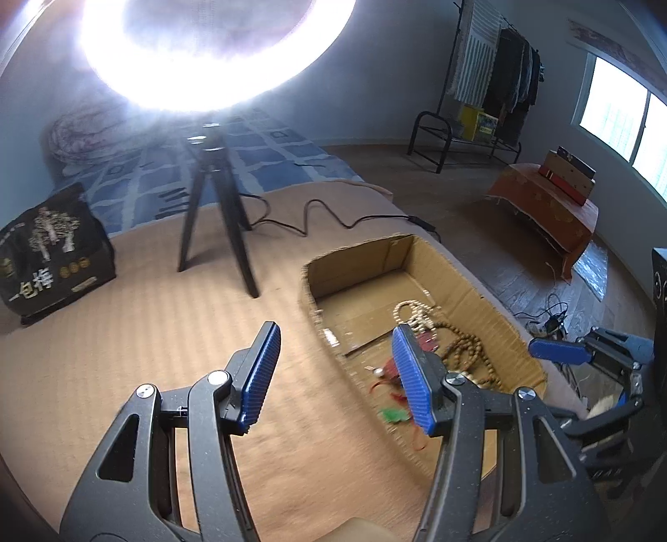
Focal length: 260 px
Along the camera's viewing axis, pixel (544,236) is 116 cm out.
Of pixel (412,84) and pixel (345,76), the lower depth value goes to pixel (345,76).
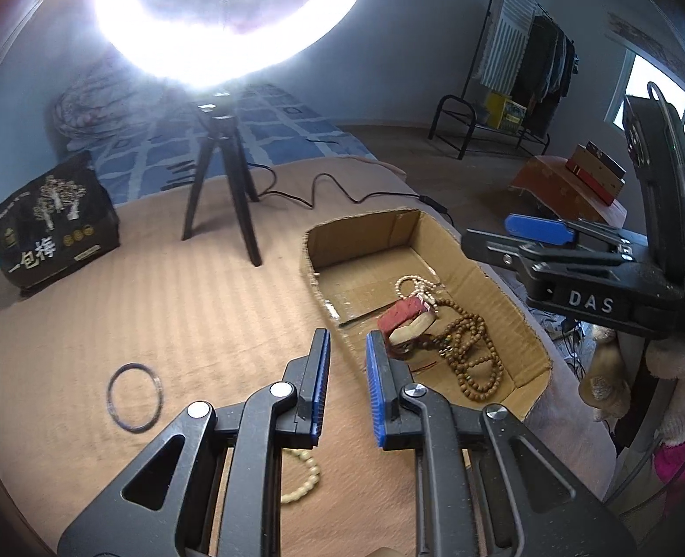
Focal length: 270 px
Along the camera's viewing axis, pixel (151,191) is 40 cm out.
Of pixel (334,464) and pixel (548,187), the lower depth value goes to pixel (334,464).
